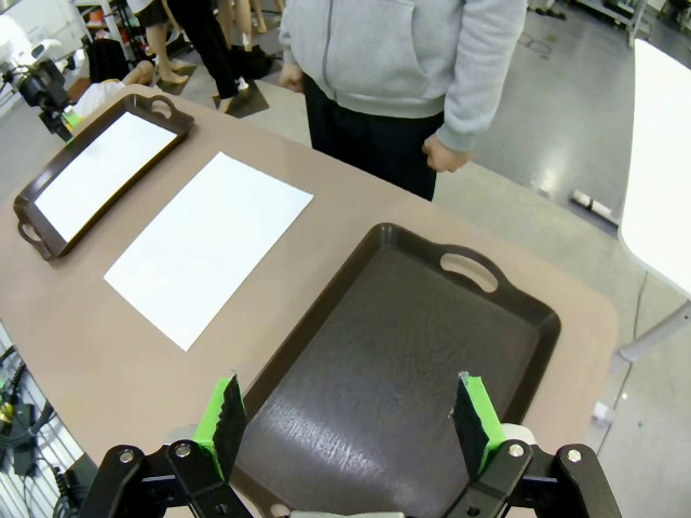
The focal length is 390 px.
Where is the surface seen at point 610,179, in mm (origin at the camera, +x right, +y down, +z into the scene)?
(1466, -501, 1797)

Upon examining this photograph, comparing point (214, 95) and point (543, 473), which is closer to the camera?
point (543, 473)

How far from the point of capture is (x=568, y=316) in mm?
482

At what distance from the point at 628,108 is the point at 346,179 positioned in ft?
8.97

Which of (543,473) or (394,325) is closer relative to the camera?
(543,473)

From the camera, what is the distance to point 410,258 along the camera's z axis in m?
0.53

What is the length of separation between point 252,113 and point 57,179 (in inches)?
61.34

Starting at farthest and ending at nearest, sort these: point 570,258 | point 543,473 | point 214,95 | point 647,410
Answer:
point 214,95 > point 570,258 > point 647,410 > point 543,473

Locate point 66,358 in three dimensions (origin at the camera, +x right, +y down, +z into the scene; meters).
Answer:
(-0.430, 0.137, 0.473)

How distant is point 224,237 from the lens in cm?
56.4

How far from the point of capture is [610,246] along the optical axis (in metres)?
1.59

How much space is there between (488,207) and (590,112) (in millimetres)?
1268

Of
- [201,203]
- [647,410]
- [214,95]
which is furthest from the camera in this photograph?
[214,95]

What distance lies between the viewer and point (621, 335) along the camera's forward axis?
1.38m

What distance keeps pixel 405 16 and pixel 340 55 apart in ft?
0.46

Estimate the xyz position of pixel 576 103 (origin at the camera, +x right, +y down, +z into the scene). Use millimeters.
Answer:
(1520, -1110, 2129)

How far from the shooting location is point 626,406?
121.4 cm

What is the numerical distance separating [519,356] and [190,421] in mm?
422

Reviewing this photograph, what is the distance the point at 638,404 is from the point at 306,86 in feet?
5.41

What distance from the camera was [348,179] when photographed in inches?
23.99

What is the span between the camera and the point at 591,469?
0.08 metres

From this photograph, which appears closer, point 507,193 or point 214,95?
point 507,193

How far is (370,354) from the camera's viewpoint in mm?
465
